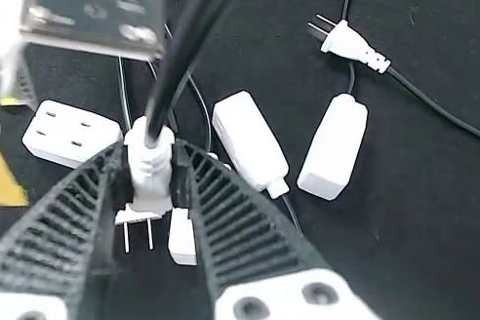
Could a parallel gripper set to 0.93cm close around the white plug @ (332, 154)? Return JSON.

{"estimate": false}

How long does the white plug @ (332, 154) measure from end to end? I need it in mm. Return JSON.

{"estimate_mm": 55}

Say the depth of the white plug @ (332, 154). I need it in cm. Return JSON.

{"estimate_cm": 21.9}

